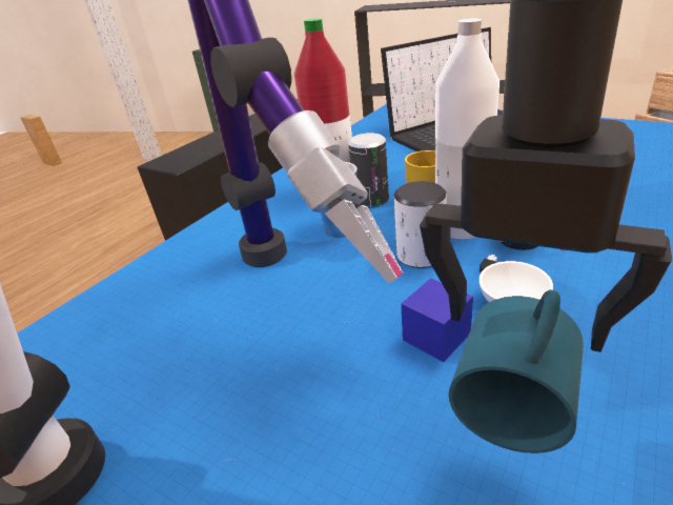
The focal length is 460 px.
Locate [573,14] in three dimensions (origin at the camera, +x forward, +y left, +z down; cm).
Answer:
(18.1, -9.8, -9.8)

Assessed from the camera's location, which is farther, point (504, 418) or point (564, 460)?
point (564, 460)

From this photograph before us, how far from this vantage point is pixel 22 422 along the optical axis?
382 millimetres

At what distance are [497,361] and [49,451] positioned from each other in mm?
392

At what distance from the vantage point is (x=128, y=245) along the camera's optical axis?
7.469 ft

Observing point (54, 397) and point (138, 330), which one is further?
point (138, 330)

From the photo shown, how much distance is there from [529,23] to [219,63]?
0.325 metres

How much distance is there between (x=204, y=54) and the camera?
1.829 feet

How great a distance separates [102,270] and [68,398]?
68.21 inches

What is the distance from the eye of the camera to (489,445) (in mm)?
422

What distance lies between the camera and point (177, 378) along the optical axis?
0.547 meters

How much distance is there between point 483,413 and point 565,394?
0.082 meters

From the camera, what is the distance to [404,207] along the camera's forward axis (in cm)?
62.0

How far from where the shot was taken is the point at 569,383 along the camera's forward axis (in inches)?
11.28

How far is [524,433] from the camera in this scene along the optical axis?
330 mm

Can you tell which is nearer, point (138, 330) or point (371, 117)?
point (138, 330)

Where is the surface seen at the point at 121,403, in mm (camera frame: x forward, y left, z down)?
(526, 238, 168)

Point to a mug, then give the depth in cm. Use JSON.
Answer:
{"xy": [515, 397], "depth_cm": 35.9}

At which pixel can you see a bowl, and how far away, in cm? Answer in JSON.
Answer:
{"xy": [513, 281], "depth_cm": 60.0}

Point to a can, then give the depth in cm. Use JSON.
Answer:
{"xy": [370, 166], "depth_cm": 79.2}
